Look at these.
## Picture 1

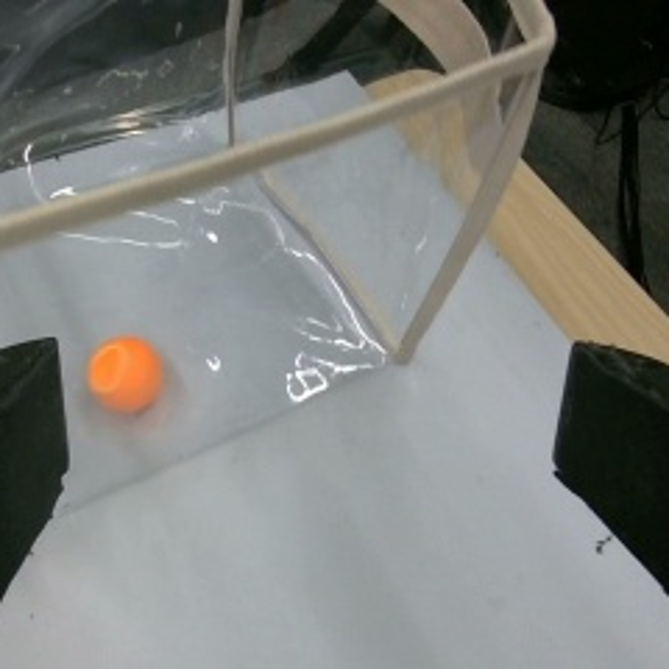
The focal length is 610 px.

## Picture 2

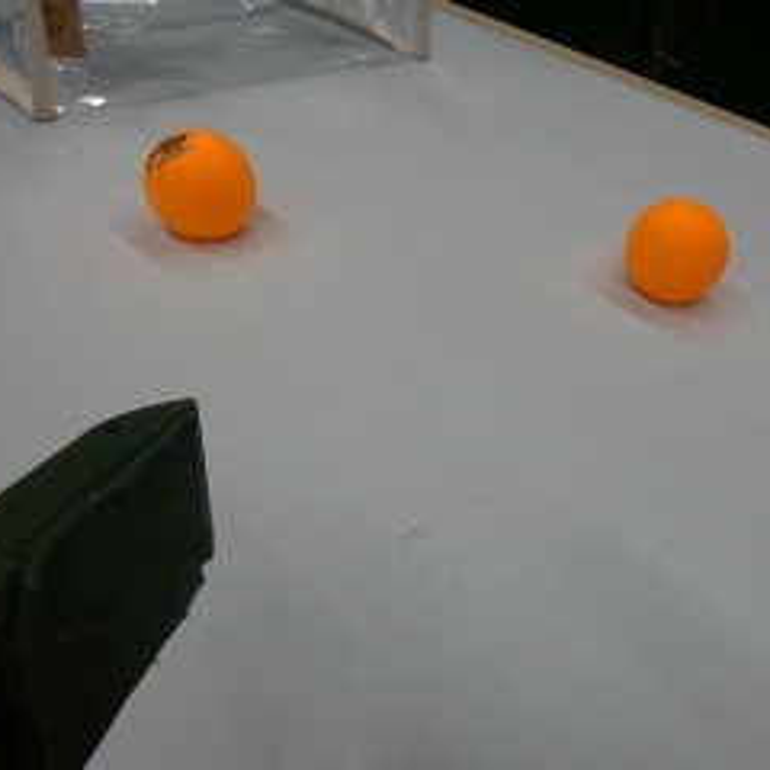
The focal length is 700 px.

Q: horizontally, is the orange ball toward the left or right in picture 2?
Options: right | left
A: left
